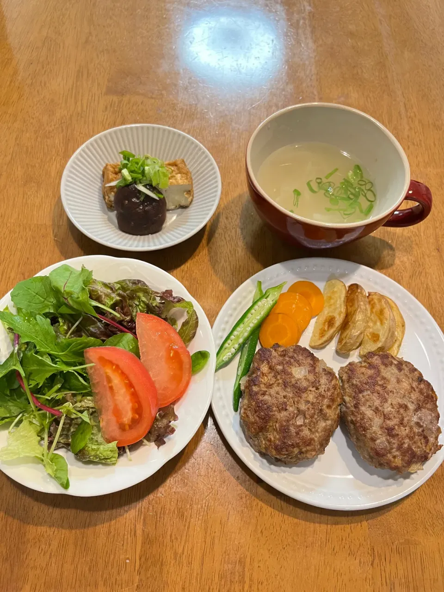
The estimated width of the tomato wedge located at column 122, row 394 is 3.9cm.
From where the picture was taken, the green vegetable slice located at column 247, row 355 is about 38.7cm away.
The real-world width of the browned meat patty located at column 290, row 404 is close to 6.6cm.
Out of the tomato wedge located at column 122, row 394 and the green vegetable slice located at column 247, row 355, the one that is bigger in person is the green vegetable slice.
